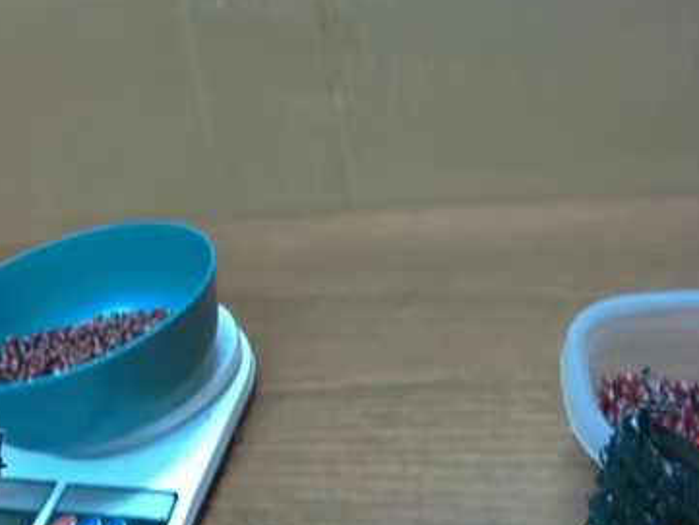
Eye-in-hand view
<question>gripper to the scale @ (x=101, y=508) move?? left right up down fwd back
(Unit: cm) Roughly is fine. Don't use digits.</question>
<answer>left: ten centimetres, down: nineteen centimetres, forward: fifteen centimetres</answer>
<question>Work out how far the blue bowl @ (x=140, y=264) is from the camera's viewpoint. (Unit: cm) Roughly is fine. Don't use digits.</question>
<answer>forty-three centimetres</answer>
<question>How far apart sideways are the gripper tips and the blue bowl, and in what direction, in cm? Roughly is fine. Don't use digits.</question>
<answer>left: eleven centimetres</answer>
